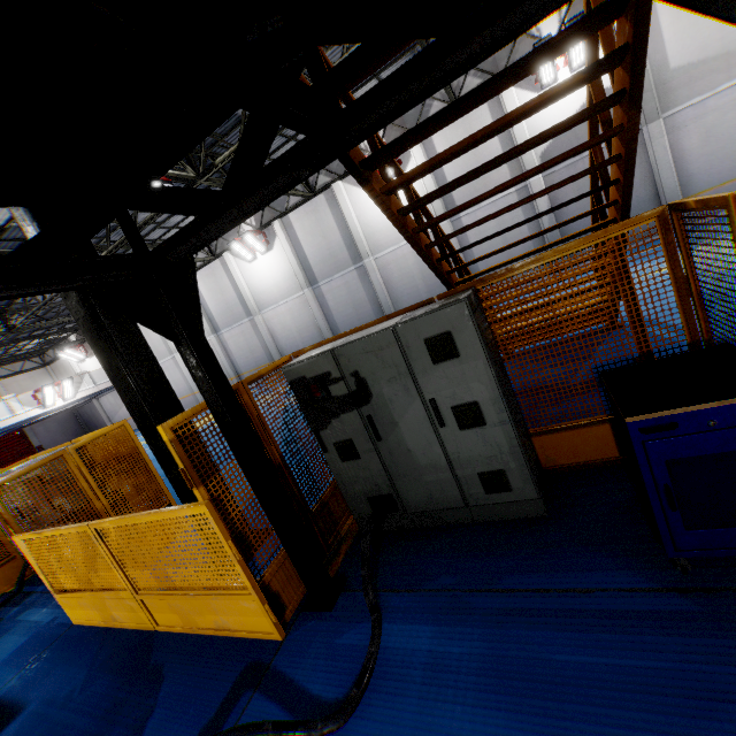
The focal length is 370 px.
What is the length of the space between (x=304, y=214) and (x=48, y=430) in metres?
30.0

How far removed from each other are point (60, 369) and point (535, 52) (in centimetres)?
4098

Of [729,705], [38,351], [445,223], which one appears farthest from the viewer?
[38,351]

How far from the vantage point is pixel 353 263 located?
751 inches

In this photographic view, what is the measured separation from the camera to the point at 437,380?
3369 millimetres

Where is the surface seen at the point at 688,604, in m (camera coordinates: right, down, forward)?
(2.01, 1.48, 2.31)

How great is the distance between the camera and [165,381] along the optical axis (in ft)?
15.6

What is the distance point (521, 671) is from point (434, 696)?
0.59 metres

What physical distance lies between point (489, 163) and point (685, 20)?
52.6ft

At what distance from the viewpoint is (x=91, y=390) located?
2409cm

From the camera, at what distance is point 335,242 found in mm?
19031

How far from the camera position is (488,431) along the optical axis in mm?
3361

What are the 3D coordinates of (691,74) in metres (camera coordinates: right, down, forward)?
(10.98, -9.97, 12.48)

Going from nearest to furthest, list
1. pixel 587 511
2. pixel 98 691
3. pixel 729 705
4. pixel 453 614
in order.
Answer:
pixel 729 705 → pixel 453 614 → pixel 587 511 → pixel 98 691

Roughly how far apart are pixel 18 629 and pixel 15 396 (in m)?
20.9

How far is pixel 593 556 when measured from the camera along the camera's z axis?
2.88m

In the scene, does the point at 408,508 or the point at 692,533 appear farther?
the point at 408,508

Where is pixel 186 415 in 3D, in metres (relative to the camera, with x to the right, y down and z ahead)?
(-1.60, 0.42, 3.26)

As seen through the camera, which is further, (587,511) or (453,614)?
(587,511)

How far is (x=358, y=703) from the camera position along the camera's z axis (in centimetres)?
256

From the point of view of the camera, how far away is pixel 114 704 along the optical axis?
137 inches

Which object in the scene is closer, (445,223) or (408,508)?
(408,508)

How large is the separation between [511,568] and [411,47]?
14951mm
